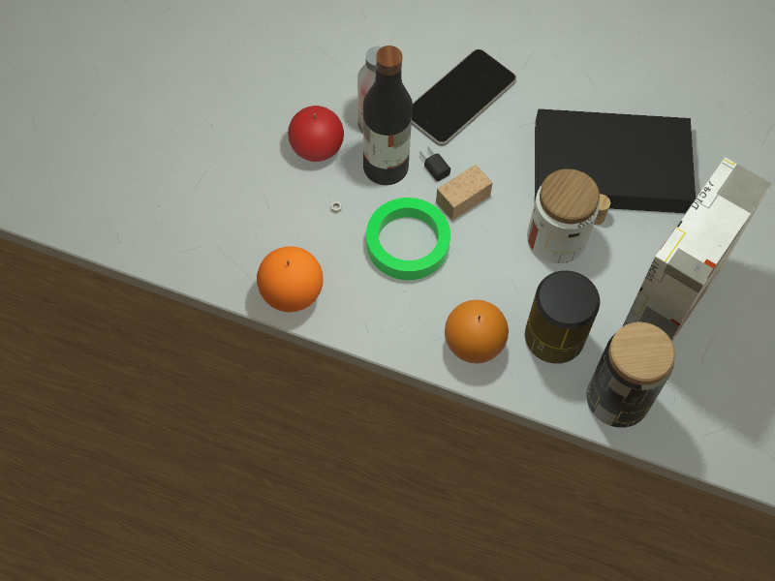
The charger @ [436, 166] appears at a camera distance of 1.5 meters.
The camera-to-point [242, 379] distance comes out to 2.2 meters.
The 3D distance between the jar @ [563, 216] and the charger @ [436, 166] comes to 0.2 meters.
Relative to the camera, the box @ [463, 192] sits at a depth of 1.5 meters.
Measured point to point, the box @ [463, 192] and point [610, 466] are 0.9 meters apart.
